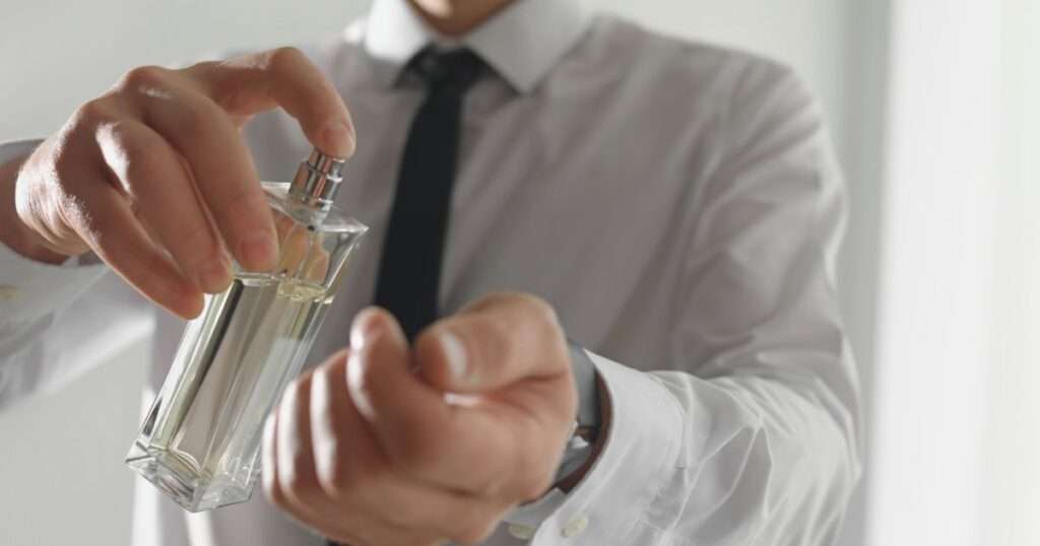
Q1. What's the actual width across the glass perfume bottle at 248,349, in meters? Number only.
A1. 0.05

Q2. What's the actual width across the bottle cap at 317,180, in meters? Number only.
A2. 0.02

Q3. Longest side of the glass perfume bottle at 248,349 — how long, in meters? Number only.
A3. 0.15

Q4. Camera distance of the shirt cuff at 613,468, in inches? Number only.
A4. 31

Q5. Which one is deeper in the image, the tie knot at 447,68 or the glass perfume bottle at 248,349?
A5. tie knot

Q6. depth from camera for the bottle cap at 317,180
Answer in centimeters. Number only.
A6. 78

